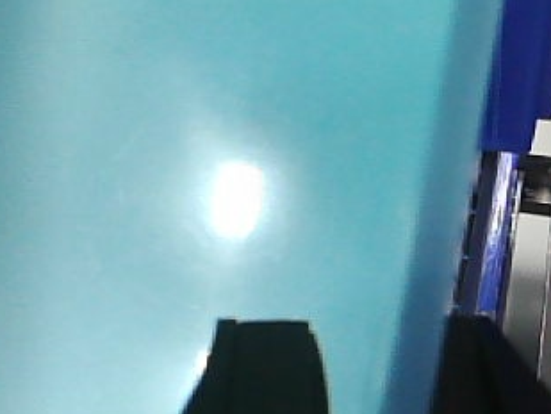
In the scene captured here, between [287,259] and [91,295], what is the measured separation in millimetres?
45

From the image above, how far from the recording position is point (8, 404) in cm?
20.1

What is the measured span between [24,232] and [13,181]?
0.013m

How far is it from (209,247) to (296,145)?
0.030 m

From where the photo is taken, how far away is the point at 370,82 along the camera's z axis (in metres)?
0.202

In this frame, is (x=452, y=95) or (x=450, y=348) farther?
(x=452, y=95)

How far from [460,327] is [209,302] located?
95 millimetres

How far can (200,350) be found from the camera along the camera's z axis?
19.7cm

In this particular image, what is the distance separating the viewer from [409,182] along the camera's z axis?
0.640 ft

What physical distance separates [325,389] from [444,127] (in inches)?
4.24

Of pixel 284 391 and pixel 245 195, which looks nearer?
pixel 284 391

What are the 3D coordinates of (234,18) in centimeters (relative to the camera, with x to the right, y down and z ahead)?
(-1.0, -4.5, 20.8)

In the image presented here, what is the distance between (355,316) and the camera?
18.7 centimetres

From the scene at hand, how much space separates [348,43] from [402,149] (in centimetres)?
2.9

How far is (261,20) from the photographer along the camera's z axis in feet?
0.678

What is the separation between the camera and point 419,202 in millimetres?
194

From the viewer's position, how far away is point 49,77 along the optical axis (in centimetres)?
21.1

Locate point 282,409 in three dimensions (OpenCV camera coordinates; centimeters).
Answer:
(0.1, 2.1, 9.4)

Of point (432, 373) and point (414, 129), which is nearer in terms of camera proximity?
point (432, 373)

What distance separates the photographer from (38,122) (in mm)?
211

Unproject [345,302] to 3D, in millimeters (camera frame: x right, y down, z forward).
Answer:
(15, 20, 188)
